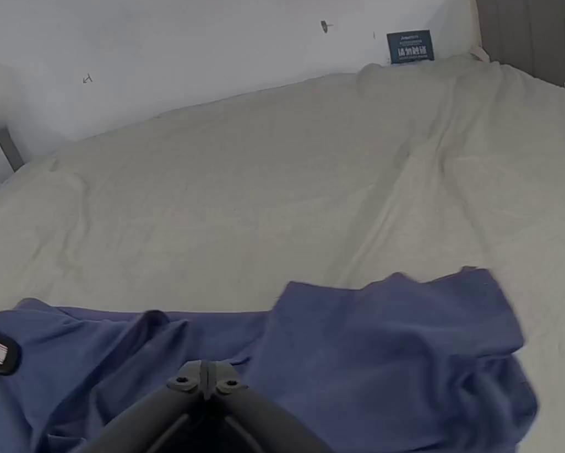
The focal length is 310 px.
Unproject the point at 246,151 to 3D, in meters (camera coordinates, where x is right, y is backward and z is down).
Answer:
(-0.061, -0.549, -0.134)

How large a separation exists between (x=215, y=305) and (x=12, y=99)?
1.660 metres

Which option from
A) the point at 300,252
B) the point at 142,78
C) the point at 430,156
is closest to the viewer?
the point at 300,252

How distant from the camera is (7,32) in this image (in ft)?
2.851

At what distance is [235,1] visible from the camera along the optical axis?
3.040 feet

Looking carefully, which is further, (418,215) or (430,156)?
(430,156)

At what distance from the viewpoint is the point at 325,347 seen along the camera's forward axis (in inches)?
7.80

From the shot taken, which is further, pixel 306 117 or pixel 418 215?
pixel 306 117

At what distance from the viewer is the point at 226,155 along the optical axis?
1.808 ft

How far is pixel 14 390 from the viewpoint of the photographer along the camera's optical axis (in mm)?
159

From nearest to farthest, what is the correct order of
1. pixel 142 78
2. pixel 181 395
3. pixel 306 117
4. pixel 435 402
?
pixel 181 395, pixel 435 402, pixel 306 117, pixel 142 78

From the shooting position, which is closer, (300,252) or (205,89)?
(300,252)

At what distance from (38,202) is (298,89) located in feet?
2.634

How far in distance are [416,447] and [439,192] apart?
271 millimetres

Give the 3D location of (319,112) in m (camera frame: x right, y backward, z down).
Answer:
(0.086, -0.651, -0.242)

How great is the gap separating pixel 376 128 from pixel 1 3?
1669 mm

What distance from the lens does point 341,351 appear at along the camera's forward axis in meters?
0.192

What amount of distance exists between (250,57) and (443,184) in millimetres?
948

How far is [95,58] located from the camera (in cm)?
101.2

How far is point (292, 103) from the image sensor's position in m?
0.757

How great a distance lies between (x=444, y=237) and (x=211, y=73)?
3.509ft

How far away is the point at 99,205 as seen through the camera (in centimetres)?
49.1

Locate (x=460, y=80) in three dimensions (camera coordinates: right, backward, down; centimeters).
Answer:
(45.7, -65.6, -34.4)
